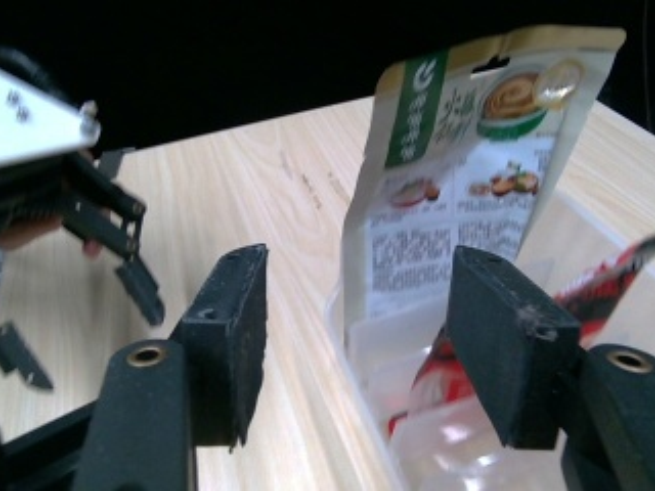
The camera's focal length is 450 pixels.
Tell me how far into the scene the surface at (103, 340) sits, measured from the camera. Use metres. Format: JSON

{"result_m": 0.299}

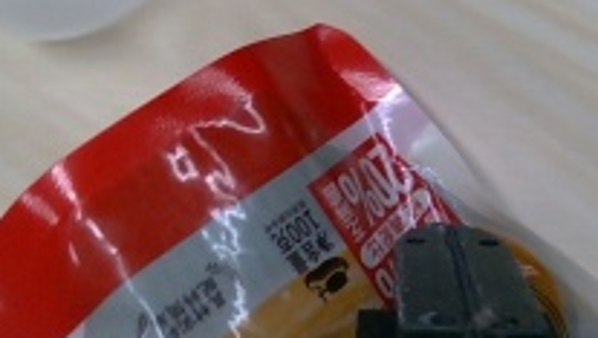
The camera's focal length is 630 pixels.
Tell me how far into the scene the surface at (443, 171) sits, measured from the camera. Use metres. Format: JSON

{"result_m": 0.106}

